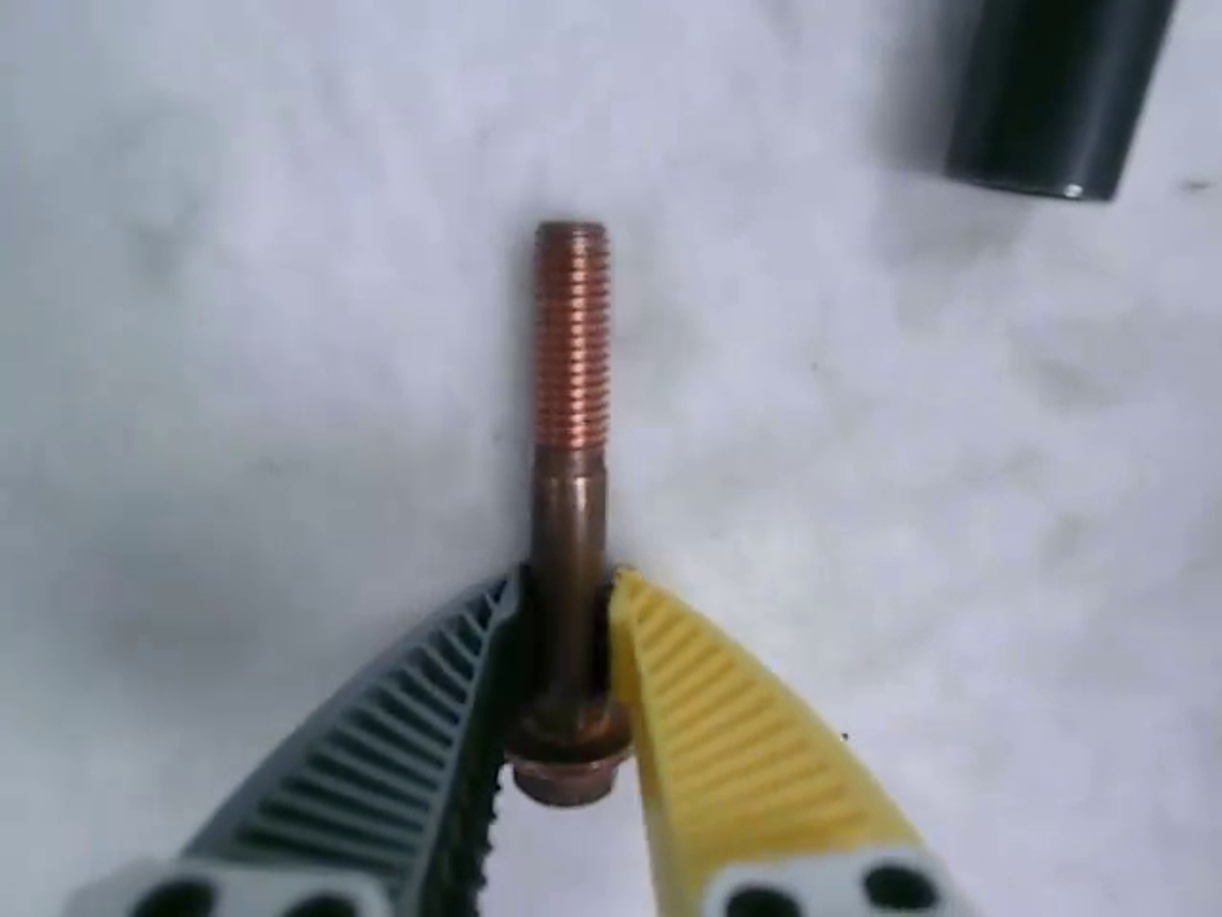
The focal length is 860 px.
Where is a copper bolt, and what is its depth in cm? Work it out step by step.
Pixel: (569, 734)
Edges: (565, 805), (598, 224)
Apparent span = √((598 - 565)² + (805 - 224)²) = 582 px
Physical span ≈ 7.6 cm
Distance from the camera = focal length × physical span / apparent span = 860 × 7.6 / 582 = 11.2 cm
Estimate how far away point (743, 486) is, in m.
0.12
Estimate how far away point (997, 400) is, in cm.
11.1
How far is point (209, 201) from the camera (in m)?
0.10
